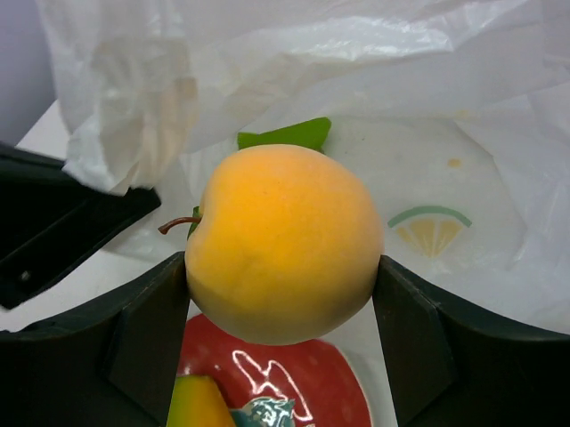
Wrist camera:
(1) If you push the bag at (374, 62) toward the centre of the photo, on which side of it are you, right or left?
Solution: right
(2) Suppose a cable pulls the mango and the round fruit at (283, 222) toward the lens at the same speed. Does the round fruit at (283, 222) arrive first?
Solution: yes
